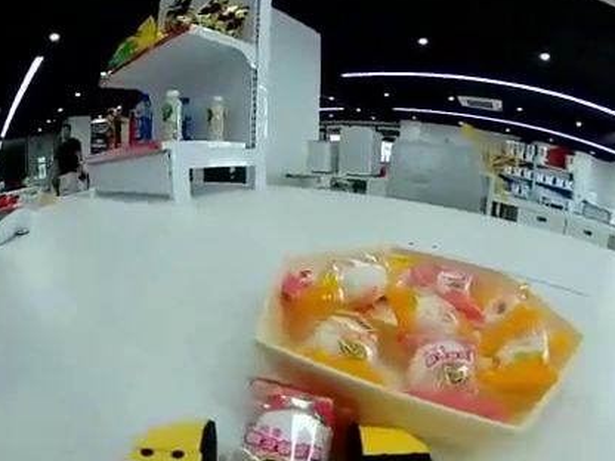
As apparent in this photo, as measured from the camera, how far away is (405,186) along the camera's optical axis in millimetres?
1423

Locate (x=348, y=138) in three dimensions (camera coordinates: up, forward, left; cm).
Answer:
(76.2, 247.4, -33.9)

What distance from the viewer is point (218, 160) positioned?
3.007 feet

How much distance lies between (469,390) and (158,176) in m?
0.900

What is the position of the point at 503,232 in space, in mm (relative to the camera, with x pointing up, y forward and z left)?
(11, 618, -451)

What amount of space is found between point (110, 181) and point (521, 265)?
1.262 metres

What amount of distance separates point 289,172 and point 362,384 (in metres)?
2.995

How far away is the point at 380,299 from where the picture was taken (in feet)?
0.561

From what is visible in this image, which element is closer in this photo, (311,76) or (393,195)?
(393,195)

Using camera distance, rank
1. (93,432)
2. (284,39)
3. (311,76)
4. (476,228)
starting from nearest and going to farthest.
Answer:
(93,432), (476,228), (284,39), (311,76)

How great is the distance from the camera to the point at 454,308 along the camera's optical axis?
187 millimetres

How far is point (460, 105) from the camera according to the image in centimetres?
539.1

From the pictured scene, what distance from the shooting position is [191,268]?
31.0 cm

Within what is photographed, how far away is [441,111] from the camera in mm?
5485

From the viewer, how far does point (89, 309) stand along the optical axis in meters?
0.204

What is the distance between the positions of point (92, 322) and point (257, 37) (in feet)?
3.597

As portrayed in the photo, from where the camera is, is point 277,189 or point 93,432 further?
point 277,189

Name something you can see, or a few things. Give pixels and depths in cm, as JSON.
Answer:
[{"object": "white display shelf", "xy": [219, 55], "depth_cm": 92.4}, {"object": "white table", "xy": [59, 347], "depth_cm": 14.7}, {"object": "yellow bowl", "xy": [385, 399], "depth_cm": 9.8}]
